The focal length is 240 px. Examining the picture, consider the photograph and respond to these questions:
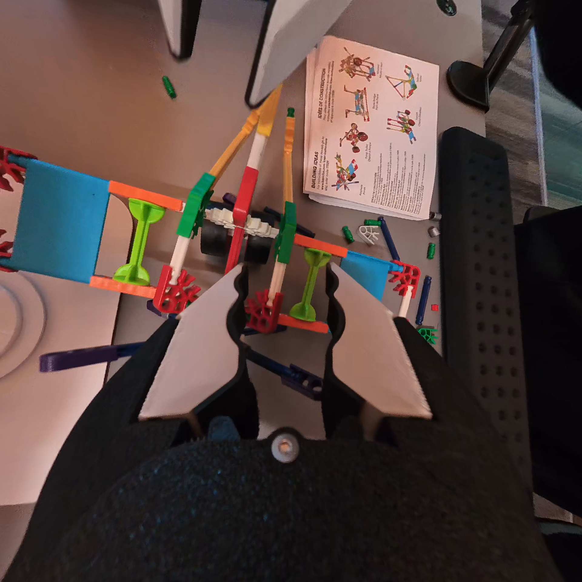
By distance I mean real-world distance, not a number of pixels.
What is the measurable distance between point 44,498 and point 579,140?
290.7 centimetres

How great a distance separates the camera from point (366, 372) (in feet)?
0.235

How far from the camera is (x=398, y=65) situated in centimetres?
28.0

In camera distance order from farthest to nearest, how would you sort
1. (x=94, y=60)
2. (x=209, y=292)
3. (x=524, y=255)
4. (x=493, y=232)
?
(x=524, y=255), (x=493, y=232), (x=94, y=60), (x=209, y=292)

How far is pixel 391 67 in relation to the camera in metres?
0.279

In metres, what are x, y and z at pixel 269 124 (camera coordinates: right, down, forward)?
(-0.013, -0.101, 0.148)

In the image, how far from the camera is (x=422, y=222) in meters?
0.283

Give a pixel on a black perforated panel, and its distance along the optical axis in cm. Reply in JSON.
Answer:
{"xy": [478, 283], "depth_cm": 26.5}

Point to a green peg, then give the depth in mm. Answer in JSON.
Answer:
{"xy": [169, 86], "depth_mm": 223}

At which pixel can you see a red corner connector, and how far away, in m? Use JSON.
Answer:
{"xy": [263, 310], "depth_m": 0.135}

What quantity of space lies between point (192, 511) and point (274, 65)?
116 millimetres

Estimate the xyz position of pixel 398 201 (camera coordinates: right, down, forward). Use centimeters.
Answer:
(11.5, -9.6, 26.3)

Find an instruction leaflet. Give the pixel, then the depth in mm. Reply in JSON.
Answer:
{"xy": [371, 126], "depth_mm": 266}

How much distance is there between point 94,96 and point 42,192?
0.483ft

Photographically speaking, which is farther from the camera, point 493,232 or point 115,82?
point 493,232

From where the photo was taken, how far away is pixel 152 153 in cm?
21.7

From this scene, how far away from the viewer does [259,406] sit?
210 mm

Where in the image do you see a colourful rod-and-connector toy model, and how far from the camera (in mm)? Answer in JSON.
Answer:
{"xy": [59, 226], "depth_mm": 133}

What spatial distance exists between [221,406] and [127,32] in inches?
13.46

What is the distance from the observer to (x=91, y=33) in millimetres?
218

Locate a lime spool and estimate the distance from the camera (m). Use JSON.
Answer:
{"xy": [310, 283], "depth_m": 0.164}

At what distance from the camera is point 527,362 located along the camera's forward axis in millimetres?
306

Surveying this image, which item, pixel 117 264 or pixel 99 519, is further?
pixel 117 264
